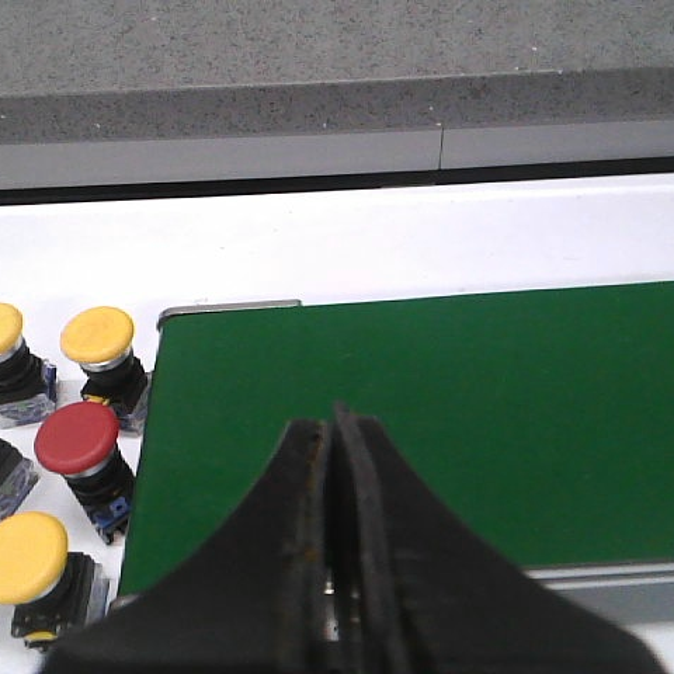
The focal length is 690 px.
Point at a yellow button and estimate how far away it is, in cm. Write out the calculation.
Position in the image: (20, 560)
Endpoints: (19, 514), (19, 603)
Size in pixels = 603 - 514 = 89 px
True size ~ 3.6 cm
Distance = focal length * true size / size in pixels = 690 * 3.6 / 89 = 27.9 cm
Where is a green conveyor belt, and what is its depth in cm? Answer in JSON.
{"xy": [594, 424], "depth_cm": 32.0}
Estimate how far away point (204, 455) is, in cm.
31.9
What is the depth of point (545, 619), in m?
0.062
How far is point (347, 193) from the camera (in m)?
0.548
